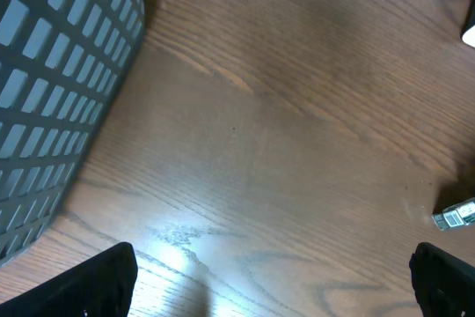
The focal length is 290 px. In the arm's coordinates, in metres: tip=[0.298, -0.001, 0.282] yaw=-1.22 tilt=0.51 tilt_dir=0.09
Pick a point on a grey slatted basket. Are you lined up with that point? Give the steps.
Grey slatted basket: at (64, 43)
Spot straight below the gripper: (238, 191)
Offset right in the picture ≈ -0.139 m
Offset up in the picture ≈ 0.123 m
Picture right, in the arm's axes = (cos(yaw), sin(yaw)) = (cos(-1.22), sin(-1.22)) = (0.344, -0.939)
Picture up, in the arm's axes = (-sin(yaw), cos(yaw)) = (0.939, 0.344)
Move = offset right · picture right + offset up · picture up = -0.139 · (0.344, -0.939) + 0.123 · (0.939, 0.344) = (0.068, 0.173) m
Goal = tip + move = (0.298, -0.001) + (0.068, 0.173) = (0.366, 0.172) m
Distance to move = √(0.068² + 0.173²) = 0.186 m
Lined up (within 0.02 m)? 0.186 ≥ 0.02, so no
